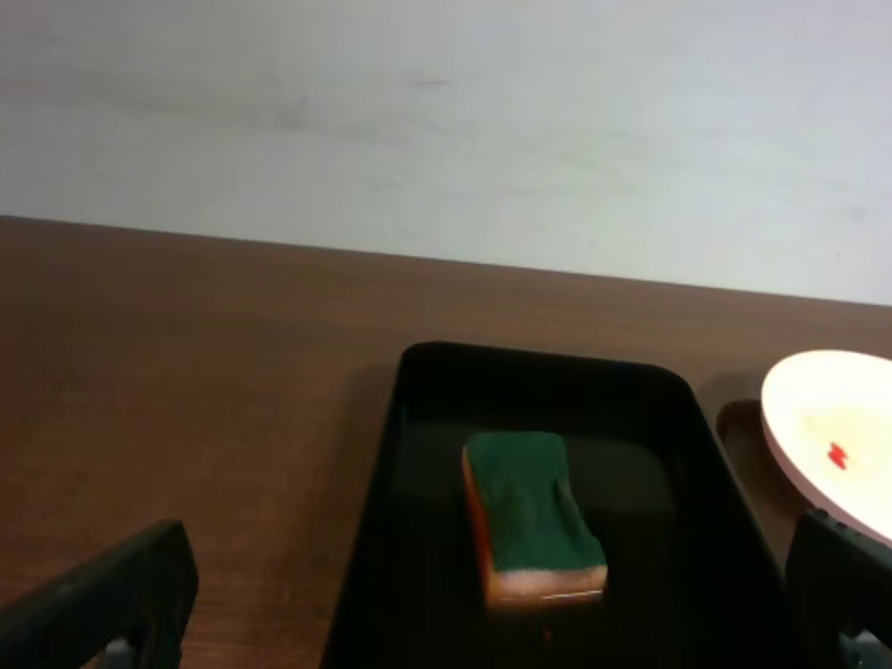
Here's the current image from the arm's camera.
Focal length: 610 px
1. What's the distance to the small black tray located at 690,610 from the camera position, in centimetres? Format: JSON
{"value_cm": 29.2}
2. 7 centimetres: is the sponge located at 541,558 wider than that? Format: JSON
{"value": false}
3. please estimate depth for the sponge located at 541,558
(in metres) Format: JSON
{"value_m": 0.287}
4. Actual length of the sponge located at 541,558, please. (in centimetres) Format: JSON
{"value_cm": 9.5}
